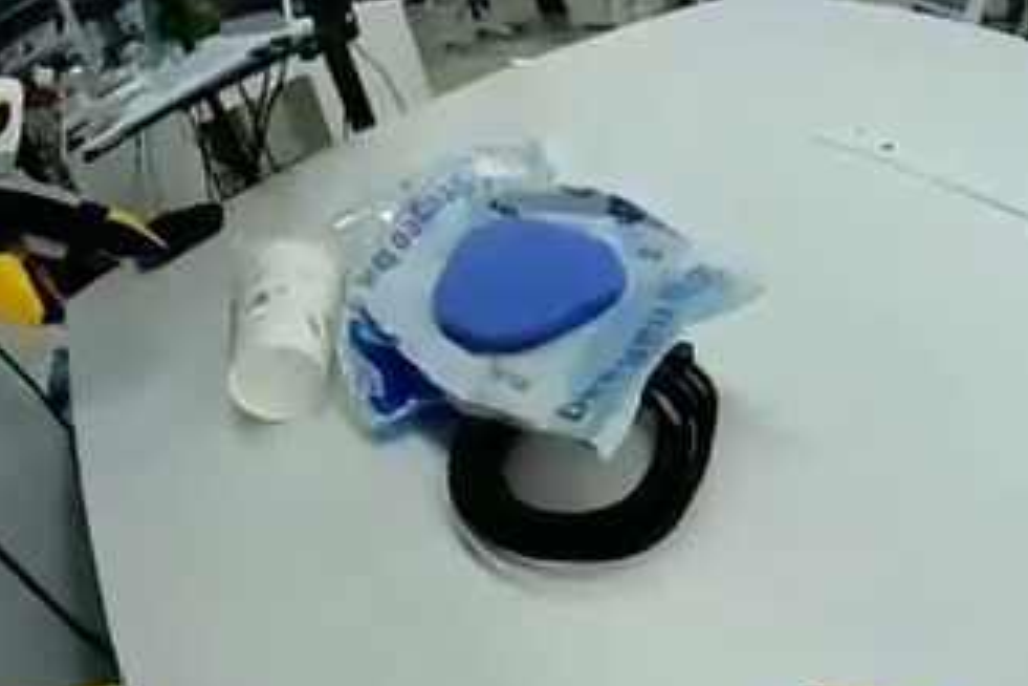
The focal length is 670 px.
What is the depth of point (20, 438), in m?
0.37
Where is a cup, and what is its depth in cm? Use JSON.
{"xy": [284, 306], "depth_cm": 33.1}
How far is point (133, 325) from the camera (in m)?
0.51
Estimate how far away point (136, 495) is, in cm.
34.0
